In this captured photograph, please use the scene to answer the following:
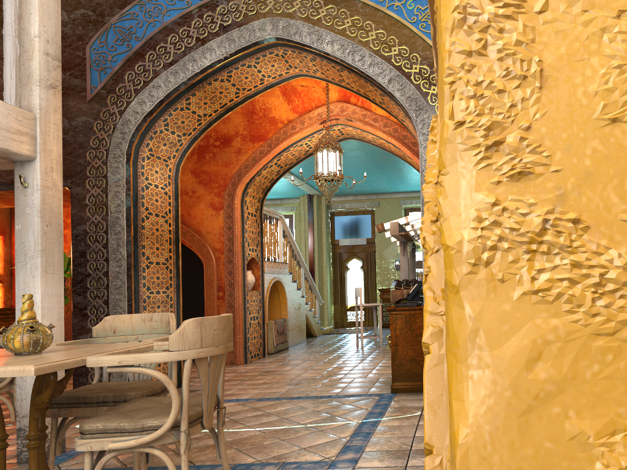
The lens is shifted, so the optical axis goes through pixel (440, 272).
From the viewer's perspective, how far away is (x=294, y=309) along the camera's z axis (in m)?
12.6

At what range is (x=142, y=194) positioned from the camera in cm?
667

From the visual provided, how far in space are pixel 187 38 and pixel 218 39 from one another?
448 mm

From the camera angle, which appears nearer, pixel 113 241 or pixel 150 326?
pixel 150 326

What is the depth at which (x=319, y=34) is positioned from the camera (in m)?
6.29

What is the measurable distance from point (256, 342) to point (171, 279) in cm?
324

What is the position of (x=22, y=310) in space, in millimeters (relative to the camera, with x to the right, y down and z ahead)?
(-2295, 211, 2879)

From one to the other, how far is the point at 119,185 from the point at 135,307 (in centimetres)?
150

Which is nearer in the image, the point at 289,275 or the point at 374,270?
the point at 289,275

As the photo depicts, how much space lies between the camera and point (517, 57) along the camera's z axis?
0.45m

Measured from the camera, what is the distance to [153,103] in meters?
6.35

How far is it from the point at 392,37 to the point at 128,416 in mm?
5198

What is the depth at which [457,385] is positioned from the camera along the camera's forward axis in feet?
1.51

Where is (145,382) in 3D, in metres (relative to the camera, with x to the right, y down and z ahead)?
(-2.17, 0.82, 3.87)

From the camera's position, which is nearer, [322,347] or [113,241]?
[113,241]

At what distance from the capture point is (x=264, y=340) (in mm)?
10628

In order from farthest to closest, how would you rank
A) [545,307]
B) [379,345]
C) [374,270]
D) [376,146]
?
[374,270], [379,345], [376,146], [545,307]

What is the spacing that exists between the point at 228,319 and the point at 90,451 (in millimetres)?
915

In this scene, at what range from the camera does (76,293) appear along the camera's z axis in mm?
6430

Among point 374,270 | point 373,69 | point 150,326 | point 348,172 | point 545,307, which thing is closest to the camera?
point 545,307

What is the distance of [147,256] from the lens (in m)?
6.74

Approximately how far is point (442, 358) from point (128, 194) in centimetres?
709

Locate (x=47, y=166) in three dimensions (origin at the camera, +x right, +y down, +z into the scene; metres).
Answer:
(-3.29, -0.88, 4.36)
